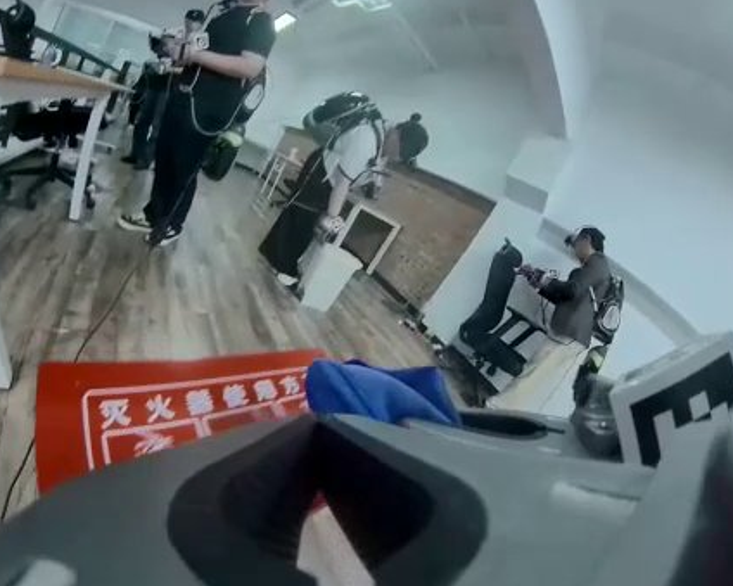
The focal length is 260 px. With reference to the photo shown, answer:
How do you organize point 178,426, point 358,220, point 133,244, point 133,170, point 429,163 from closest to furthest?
point 178,426 → point 133,244 → point 133,170 → point 429,163 → point 358,220

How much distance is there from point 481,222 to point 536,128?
3.232 feet

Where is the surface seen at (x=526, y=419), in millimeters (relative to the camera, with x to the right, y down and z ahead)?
(113, 86, 164)

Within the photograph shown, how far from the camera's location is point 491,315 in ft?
6.494

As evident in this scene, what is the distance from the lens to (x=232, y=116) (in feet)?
3.501

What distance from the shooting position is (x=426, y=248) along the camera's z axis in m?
2.829

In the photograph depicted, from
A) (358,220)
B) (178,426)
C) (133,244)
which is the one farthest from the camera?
(358,220)

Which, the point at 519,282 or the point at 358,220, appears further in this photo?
the point at 358,220

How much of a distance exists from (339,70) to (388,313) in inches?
181.07

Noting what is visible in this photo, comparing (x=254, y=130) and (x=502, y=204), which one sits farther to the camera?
(x=254, y=130)

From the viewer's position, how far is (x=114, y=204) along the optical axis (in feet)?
3.895

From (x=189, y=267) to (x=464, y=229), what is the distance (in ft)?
7.976

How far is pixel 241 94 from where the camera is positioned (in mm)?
1015

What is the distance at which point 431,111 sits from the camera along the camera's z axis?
278.4cm

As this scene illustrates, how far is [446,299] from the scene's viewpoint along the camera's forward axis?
2473mm

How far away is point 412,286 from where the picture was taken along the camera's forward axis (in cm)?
288.0

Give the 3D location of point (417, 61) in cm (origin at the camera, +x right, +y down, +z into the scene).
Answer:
(80.7, -304.6, 280.5)

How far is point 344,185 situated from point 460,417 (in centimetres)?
148.6

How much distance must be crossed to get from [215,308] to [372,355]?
97.4 cm

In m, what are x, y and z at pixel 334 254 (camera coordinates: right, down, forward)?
(-0.191, -0.233, 1.569)

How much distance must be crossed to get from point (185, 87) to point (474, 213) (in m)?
2.537

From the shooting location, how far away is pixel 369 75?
3465 mm

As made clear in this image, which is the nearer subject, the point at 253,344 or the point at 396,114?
the point at 253,344
